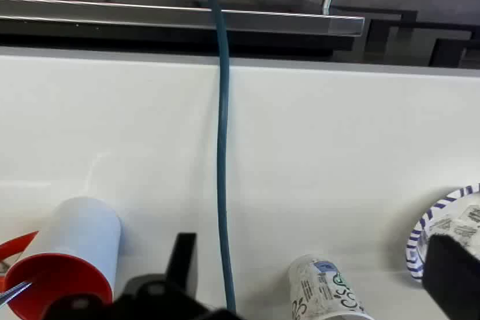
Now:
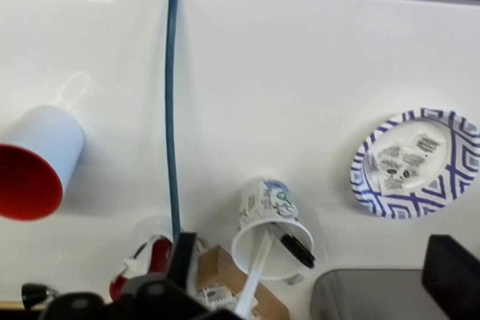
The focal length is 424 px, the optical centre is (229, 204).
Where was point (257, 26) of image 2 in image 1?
[308, 109]
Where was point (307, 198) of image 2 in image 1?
[354, 275]
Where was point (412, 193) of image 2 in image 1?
hidden
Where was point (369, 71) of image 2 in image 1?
[421, 148]
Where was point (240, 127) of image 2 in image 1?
[287, 208]
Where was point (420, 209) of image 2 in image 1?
hidden
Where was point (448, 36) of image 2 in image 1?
out of view
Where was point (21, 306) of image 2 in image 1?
out of view
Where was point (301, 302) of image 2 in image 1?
out of view
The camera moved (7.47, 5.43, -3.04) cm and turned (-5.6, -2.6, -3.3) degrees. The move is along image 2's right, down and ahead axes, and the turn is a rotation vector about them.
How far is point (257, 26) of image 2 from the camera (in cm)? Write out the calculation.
Match in image 1: (308, 109)
Lens distortion: small
With the camera's turn undone = (308, 109) rotated by (5.6, 2.6, 3.3) degrees = (337, 69)
Disparity in x = 337 - 257 = 80 px
Pixels from centre = 337 - 229 = 108 px
Depth = (focal length * move right - pixels from centre * move ahead) / disparity = (424 * 7.47 - 108 * (-3.04)) / 80 = (3167.28 - (-328.32)) / 80 = 3495.6 / 80 = 43.7 cm
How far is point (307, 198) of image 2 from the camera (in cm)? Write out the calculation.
Match in image 1: (354, 275)
Lens distortion: small
With the camera's turn undone = (354, 275) rotated by (5.6, 2.6, 3.3) degrees = (370, 241)
Disparity in x = 370 - 307 = 63 px
Pixels from centre = 370 - 229 = 141 px
Depth = (focal length * move right - pixels from centre * move ahead) / disparity = (424 * 7.47 - 141 * (-3.04)) / 63 = (3167.28 - (-428.64)) / 63 = 3595.92 / 63 = 57.1 cm
